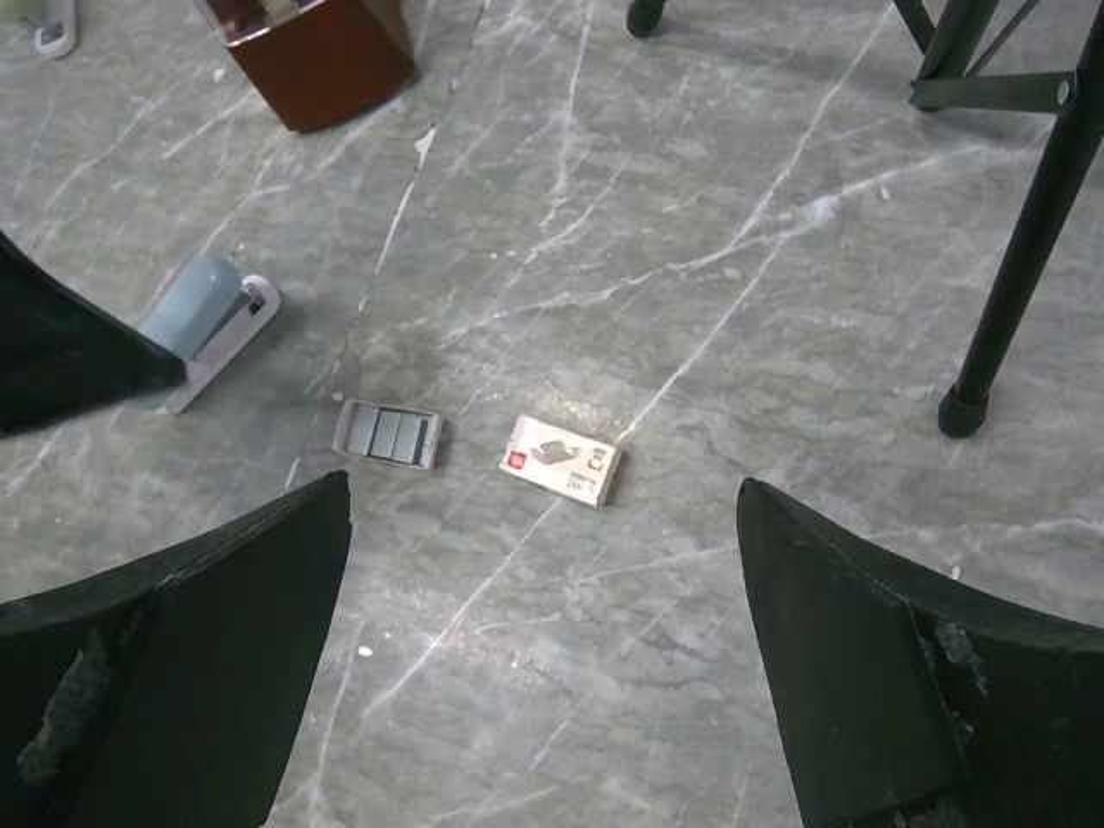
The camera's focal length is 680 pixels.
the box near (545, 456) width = 29 mm.
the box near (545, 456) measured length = 56 mm.
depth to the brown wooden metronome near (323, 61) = 389 mm.
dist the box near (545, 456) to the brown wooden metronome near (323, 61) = 264 mm.
